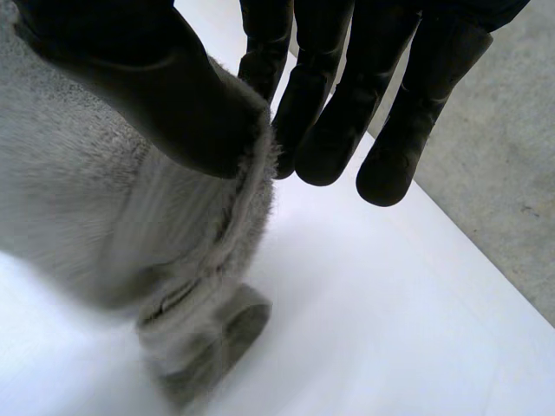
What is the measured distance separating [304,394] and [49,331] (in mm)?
209

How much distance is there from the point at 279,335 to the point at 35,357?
19.1cm

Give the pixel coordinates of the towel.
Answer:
(104, 224)

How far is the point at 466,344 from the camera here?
17.46 inches

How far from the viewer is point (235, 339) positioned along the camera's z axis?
0.298 meters

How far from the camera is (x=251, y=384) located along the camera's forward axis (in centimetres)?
28.2

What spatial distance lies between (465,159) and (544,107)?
0.133 metres

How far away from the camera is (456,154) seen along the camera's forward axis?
0.613 metres

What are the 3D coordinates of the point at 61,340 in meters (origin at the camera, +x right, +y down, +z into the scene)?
(-0.148, 0.094, 0.236)

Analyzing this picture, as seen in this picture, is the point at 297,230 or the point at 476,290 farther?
the point at 476,290

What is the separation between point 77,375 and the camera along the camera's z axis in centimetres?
22.9

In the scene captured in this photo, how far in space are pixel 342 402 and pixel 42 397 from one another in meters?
0.237

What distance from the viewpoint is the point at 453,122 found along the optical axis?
602 mm

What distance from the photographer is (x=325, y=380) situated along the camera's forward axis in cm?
31.5

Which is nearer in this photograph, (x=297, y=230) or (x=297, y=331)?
(x=297, y=331)

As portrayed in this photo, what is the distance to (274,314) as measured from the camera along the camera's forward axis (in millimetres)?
332

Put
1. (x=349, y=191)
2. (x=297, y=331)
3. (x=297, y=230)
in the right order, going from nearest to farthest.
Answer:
(x=297, y=331) → (x=297, y=230) → (x=349, y=191)

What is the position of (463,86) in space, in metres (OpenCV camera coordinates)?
(0.320, -0.202, 0.574)
